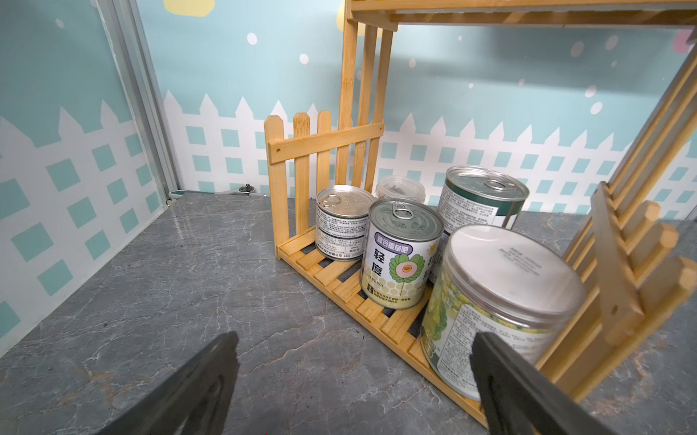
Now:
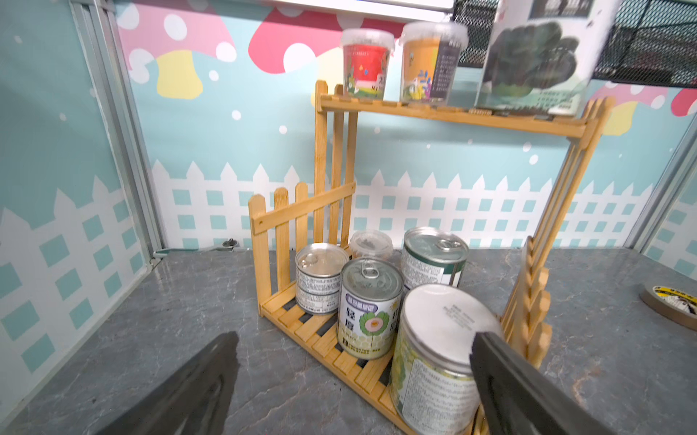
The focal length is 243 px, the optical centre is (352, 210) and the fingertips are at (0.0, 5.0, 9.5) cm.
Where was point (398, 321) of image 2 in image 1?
[435, 267]
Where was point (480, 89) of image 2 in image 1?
out of view
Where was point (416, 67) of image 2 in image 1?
out of view
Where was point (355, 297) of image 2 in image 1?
[387, 236]
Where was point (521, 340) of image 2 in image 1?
[625, 283]
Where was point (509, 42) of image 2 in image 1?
out of view
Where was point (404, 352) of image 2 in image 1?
[447, 298]
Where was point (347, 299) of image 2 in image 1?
[377, 239]
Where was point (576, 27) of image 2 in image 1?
out of view
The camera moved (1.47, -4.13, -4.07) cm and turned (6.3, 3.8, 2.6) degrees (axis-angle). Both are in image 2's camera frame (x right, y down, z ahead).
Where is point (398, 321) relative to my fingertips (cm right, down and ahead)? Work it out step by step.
In image 1: (435, 267)
Lens distortion: small, but non-square pixels can throw off triangulation
Depth by eye ~ 29.7 cm
Right of the camera ~ 5.6 cm
Down from the camera ~ 12.7 cm
Offset = (right, down, depth) - fingertips = (5.6, 12.7, 29.7) - (0.0, 5.0, 9.5) = (5.6, 7.7, 20.2) cm
Is that point where the fingertips would close? no
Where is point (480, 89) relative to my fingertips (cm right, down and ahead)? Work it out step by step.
In image 1: out of view, so can't triangulate
Depth by eye ~ 23.2 cm
Right of the camera ~ 12.3 cm
Down from the camera ~ -10.9 cm
Offset = (right, down, depth) - fingertips = (12.3, -10.9, 23.2) - (0.0, 5.0, 9.5) = (12.3, -15.9, 13.7) cm
Is that point where the fingertips would close? no
